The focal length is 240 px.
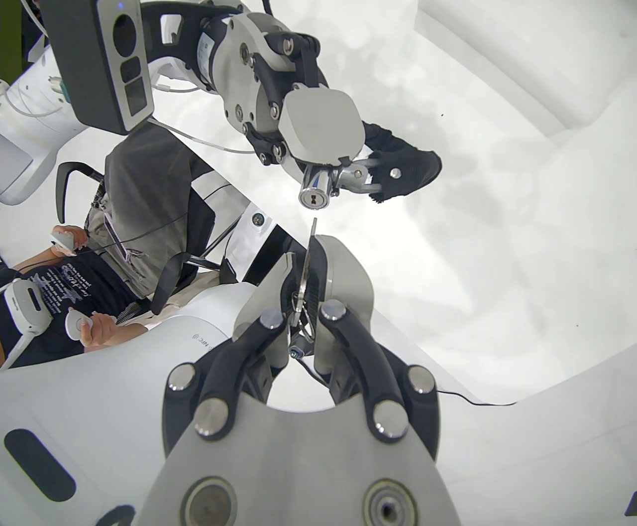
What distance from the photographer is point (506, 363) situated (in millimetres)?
399

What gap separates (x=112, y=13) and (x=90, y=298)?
86.0 centimetres

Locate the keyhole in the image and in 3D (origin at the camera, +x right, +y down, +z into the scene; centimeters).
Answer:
[313,200], at (0.1, -3.2, 14.0)

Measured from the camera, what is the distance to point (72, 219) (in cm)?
190.2

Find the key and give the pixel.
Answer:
(312, 239)

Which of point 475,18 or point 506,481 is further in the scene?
point 506,481

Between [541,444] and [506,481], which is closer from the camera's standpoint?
[541,444]

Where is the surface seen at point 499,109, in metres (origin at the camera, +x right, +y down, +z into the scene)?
(0.248, -0.189, 0.288)

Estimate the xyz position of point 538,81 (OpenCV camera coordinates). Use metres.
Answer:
(0.280, -0.212, 0.256)

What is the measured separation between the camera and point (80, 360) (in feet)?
0.845

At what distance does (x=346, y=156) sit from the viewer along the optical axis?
0.143m

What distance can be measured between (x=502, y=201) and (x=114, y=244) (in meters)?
0.981

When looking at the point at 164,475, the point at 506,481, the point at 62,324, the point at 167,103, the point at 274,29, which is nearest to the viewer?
the point at 164,475

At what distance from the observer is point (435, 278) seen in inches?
15.74

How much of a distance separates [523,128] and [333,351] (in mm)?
391

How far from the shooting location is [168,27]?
5.99 inches

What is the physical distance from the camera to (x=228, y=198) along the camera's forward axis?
1100 millimetres

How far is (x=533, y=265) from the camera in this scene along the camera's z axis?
333 millimetres

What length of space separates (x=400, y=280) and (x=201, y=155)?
0.473 m
